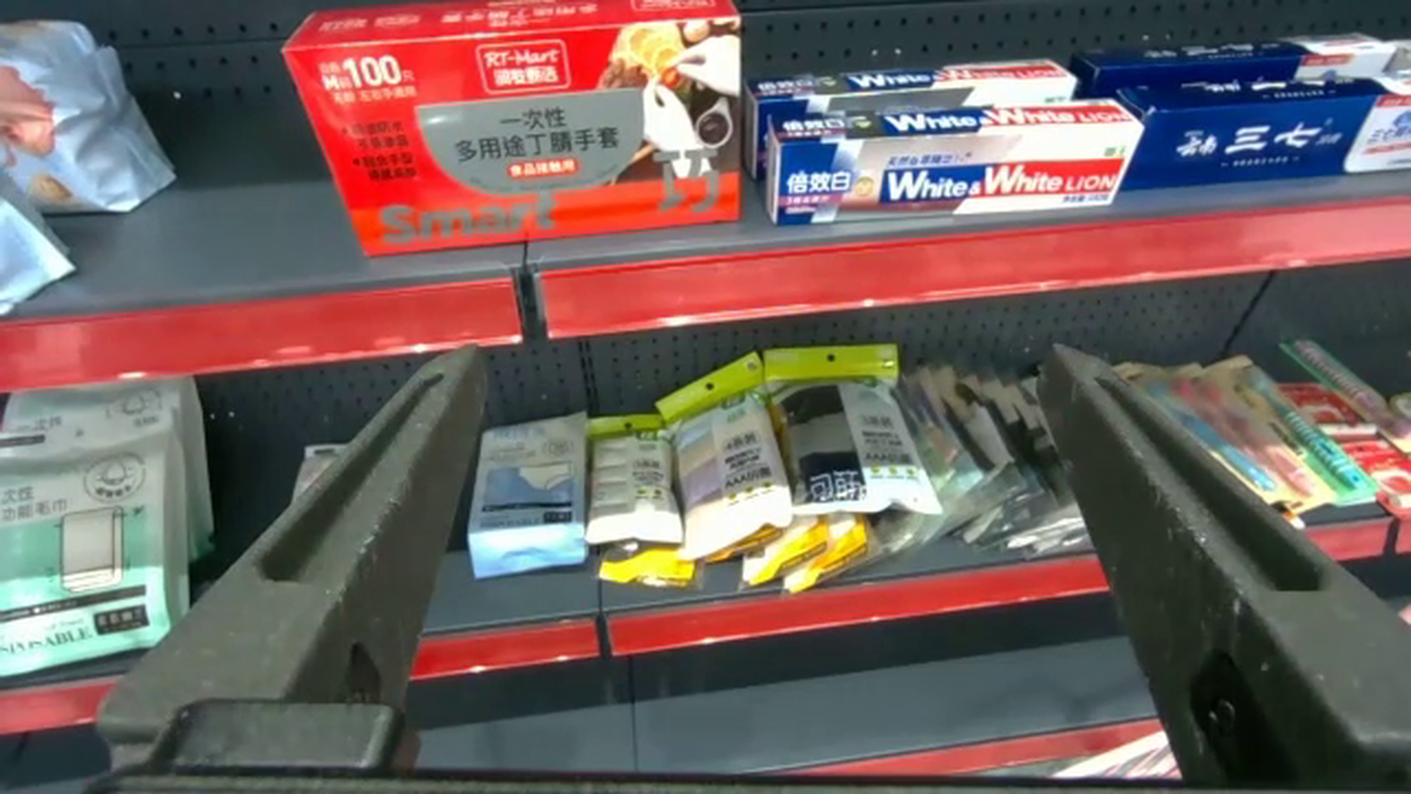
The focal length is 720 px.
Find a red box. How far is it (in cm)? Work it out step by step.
Location: (525, 120)
Opposite edges: (317, 135), (737, 105)
Size in the image = √((737 - 317)² + (135 - 105)²) = 421 px
Actual size ≈ 22.8 cm
Depth = focal length · actual size / size in the image = 720 · 22.8 / 421 = 39.0 cm
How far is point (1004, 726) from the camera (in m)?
0.99
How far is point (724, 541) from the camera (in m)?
0.71
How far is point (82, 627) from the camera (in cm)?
68.6
